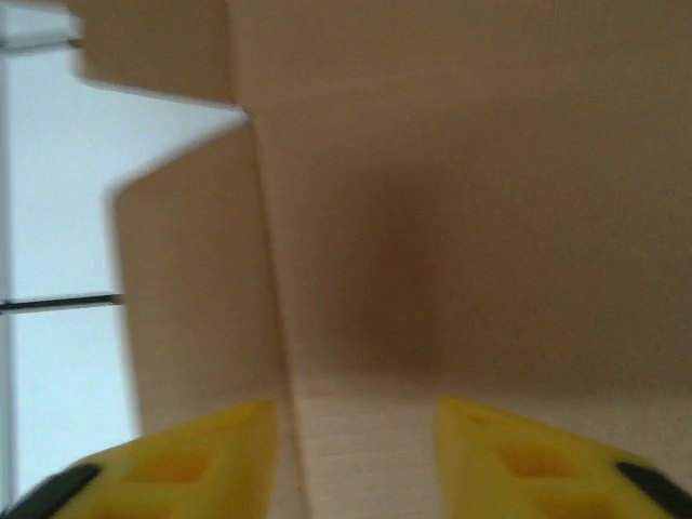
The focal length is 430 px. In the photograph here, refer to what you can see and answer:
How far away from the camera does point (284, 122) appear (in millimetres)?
149

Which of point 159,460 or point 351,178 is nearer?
point 159,460

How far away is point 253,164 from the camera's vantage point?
147 mm

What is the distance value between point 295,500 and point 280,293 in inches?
2.73

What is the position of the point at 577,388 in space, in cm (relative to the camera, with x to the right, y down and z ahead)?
(7.4, 4.0, 13.5)

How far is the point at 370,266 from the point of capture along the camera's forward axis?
14.1 cm

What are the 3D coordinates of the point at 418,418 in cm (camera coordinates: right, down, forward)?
(2.4, 5.1, 13.9)

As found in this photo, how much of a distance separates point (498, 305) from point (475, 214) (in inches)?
1.21

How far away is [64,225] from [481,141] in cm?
15.2

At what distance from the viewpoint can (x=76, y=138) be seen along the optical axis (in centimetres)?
15.8

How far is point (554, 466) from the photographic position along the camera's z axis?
6.9 centimetres

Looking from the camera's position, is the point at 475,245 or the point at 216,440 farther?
the point at 475,245

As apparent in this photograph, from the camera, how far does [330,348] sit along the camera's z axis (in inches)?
5.61

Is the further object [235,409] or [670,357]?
[670,357]

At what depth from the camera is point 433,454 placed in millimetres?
138

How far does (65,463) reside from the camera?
151 millimetres

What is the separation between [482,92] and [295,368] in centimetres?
11.2

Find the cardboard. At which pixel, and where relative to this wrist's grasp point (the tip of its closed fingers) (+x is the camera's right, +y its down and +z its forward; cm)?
(487,162), offset (4.5, -6.8, 4.8)
